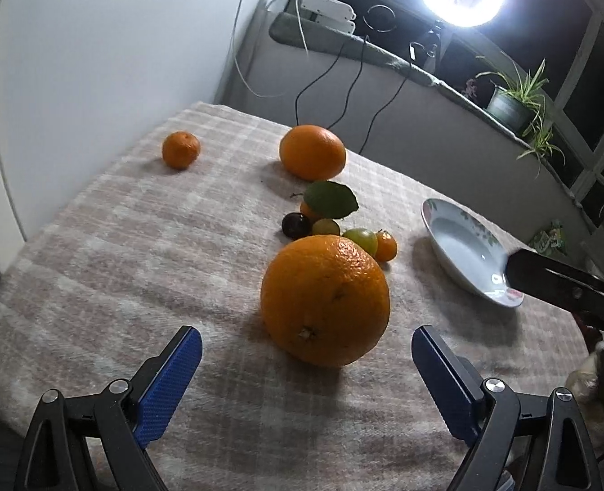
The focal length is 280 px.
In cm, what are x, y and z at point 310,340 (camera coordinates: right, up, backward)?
(0.4, -4.6, -13.1)

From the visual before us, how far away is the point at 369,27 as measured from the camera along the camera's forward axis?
3.723 feet

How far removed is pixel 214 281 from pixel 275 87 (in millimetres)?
595

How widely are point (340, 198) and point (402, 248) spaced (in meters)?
0.100

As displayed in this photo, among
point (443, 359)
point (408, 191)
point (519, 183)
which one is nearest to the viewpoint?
point (443, 359)

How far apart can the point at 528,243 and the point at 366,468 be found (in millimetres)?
1157

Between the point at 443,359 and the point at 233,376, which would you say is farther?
the point at 233,376

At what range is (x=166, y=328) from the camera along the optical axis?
0.463 ft

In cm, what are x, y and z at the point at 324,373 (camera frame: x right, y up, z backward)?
(1.3, -7.8, -15.6)

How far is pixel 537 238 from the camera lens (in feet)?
2.634

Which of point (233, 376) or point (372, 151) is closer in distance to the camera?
point (233, 376)

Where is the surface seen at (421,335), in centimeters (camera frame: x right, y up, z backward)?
(4.8, -3.6, -10.0)

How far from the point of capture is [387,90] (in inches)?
22.83

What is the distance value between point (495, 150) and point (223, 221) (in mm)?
806

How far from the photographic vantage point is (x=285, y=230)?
23.3 centimetres

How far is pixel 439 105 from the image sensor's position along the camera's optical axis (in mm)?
590

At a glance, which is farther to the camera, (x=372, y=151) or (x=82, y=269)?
(x=372, y=151)

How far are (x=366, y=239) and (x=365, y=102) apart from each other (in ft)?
1.709

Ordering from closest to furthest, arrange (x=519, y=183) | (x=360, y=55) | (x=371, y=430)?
(x=371, y=430) → (x=360, y=55) → (x=519, y=183)

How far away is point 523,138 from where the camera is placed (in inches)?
23.22

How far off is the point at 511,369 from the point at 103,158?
486mm

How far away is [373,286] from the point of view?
0.131m

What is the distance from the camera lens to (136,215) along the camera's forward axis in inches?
7.50
